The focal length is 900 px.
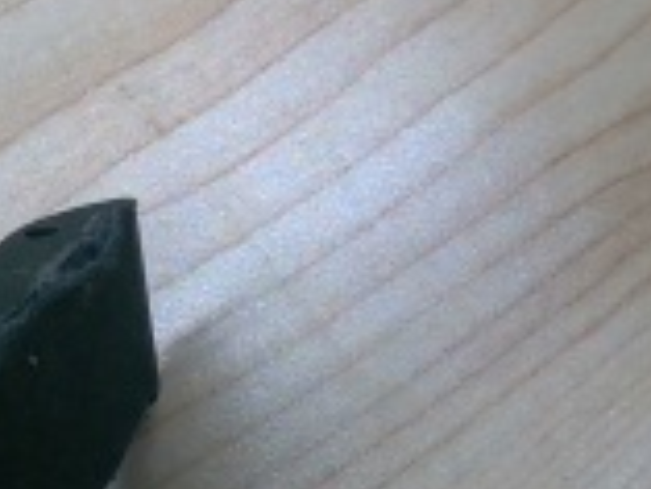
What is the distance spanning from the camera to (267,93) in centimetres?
12.0

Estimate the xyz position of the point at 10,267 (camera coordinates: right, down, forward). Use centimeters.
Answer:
(-2.7, 0.2, 8.1)

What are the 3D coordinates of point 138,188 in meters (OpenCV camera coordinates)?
(-0.023, -0.007, 0.115)

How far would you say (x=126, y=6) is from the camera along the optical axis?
0.128 m

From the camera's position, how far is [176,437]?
100 millimetres

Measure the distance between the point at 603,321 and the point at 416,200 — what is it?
2.7 cm

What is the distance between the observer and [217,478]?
9.8 cm

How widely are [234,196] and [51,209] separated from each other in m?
0.022

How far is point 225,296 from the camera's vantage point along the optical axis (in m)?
0.107

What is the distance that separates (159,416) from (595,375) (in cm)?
4.9

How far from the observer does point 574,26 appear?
0.120 metres

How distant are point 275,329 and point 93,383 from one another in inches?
1.06

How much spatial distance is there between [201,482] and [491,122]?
0.184 ft

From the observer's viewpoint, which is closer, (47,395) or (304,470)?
(47,395)

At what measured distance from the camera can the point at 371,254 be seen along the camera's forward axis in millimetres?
108

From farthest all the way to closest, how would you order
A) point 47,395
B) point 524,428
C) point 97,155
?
point 97,155
point 524,428
point 47,395

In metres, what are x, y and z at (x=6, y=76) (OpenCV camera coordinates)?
(-0.041, -0.022, 0.125)

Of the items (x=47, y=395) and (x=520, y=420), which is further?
(x=520, y=420)

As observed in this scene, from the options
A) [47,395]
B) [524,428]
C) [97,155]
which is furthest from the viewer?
[97,155]

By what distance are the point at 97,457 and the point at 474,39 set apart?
0.072 m

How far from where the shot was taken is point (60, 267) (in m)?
0.080

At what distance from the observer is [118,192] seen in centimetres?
11.5
